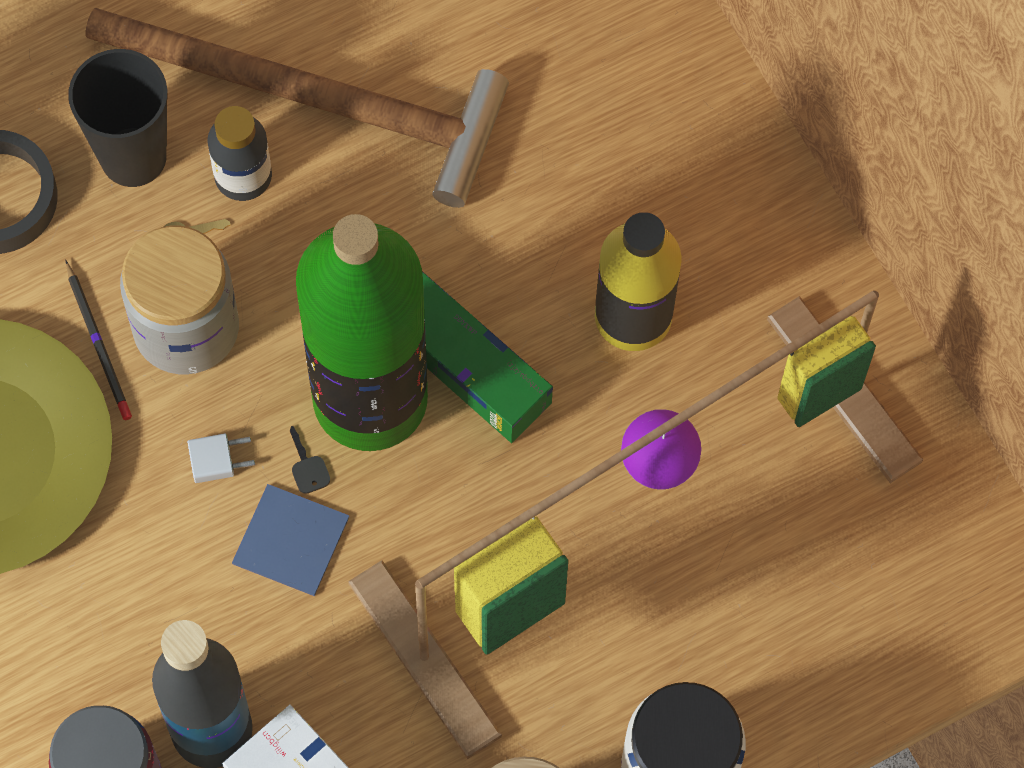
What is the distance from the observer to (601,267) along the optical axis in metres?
2.273

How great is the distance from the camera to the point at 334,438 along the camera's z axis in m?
2.338

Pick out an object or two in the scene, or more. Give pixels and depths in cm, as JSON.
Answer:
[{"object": "sponge", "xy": [511, 585], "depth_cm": 211.5}, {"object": "ball", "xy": [662, 453], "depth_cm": 215.9}]

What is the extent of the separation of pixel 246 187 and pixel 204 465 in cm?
22.6

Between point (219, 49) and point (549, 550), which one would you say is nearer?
point (549, 550)

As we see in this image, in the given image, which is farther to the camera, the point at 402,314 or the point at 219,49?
the point at 219,49

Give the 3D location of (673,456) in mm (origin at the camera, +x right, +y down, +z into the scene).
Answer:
(113, 51, 2160)

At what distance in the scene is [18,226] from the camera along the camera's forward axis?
2.375m

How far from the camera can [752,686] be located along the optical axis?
227.7 centimetres

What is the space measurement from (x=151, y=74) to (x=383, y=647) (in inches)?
18.43

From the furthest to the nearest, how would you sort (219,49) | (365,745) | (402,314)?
(219,49)
(365,745)
(402,314)

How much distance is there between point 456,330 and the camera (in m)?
2.333

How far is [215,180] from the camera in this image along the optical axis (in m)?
2.406

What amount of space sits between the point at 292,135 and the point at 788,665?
57.2cm

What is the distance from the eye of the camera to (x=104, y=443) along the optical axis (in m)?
2.321

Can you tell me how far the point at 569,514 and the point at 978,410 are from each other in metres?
0.321

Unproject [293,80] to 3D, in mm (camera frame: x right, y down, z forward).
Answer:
(-171, -238, 2419)

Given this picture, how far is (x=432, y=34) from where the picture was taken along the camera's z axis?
2.463m
